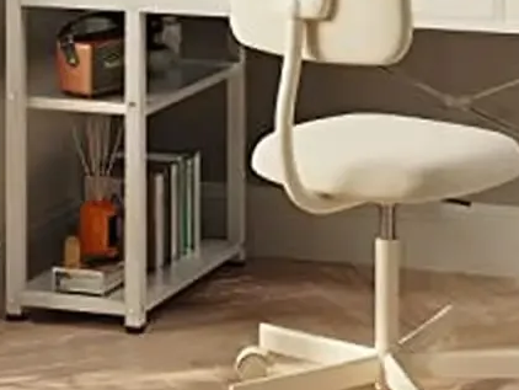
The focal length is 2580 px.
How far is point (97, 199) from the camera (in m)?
5.28
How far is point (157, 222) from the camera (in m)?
5.23
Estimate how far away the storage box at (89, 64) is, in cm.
507.4
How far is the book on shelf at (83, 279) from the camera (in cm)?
509.4
